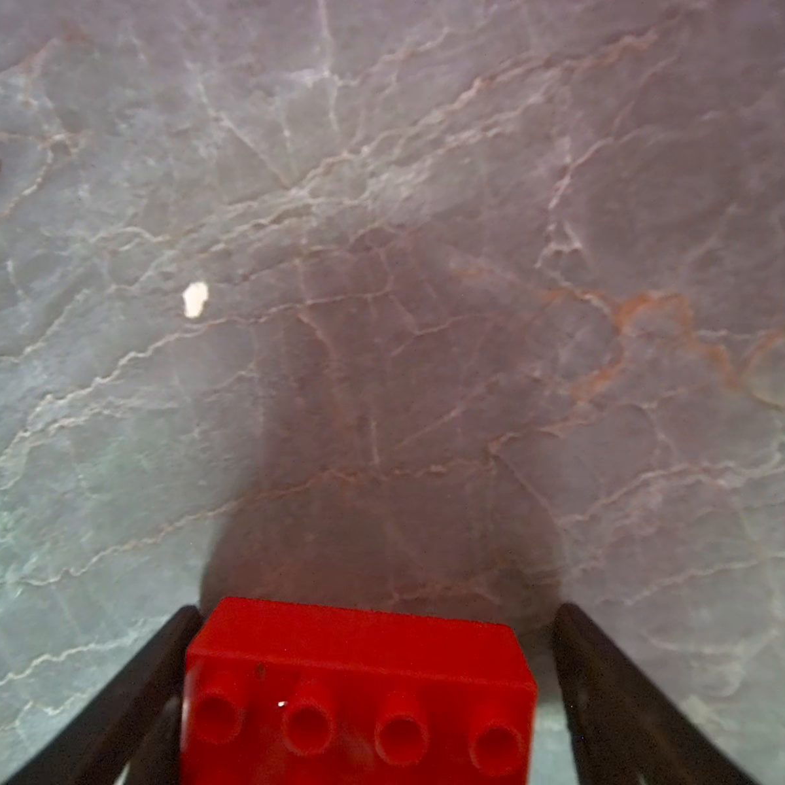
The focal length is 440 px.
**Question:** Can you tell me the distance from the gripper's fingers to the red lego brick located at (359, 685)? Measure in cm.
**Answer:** 2.1

